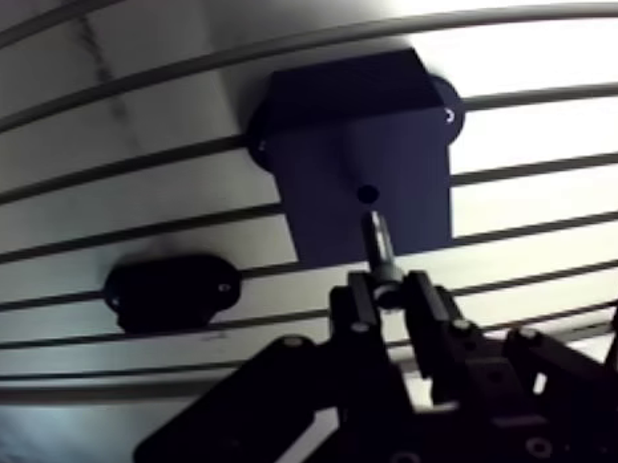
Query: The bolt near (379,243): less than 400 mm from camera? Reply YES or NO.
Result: YES
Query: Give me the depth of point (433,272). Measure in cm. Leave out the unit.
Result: 35
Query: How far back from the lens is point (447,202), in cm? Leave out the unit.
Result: 22
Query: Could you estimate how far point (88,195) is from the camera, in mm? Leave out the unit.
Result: 302
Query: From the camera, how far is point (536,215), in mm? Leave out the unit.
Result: 316
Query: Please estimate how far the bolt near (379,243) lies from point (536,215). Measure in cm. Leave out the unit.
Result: 18
